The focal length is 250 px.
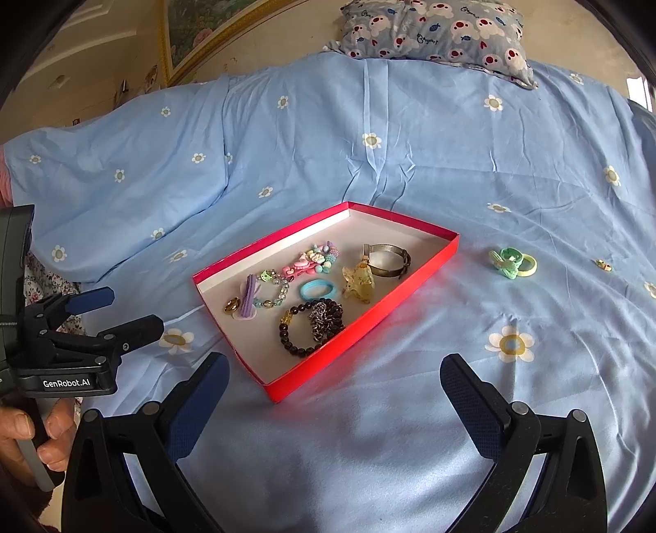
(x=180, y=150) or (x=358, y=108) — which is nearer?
(x=358, y=108)

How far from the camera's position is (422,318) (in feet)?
0.730

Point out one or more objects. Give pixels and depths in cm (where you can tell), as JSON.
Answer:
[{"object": "green hair tie", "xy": [511, 262]}, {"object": "shallow red tray", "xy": [361, 323], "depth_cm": 20.6}, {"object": "patterned pillow", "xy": [434, 32]}, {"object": "blue hair tie", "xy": [316, 289]}]

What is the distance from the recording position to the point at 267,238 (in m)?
0.354

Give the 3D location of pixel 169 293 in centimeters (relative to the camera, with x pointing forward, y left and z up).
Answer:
(32.3, 24.5, -2.0)

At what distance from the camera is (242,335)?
0.241 metres

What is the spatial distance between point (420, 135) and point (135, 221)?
78.9cm

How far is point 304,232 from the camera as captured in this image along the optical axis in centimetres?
39.0

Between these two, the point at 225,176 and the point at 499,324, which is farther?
the point at 225,176

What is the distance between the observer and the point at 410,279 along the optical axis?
0.240 metres

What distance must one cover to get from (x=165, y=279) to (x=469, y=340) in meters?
0.452

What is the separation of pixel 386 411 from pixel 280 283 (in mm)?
200

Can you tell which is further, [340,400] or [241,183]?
[241,183]

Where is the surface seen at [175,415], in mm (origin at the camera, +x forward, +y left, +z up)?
(58, 48, -42)

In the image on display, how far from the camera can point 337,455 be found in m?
0.124

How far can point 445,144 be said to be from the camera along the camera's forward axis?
1.520ft

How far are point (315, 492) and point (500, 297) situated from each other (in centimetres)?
24.0

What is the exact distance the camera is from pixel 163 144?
65.7 centimetres
